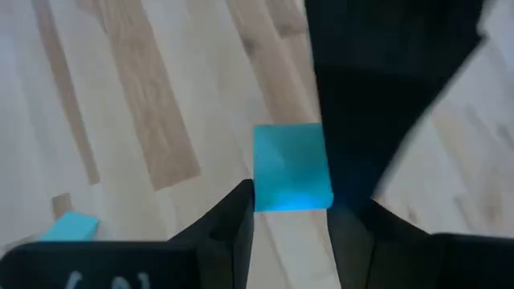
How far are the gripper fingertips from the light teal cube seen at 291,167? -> Looks like 14 mm.
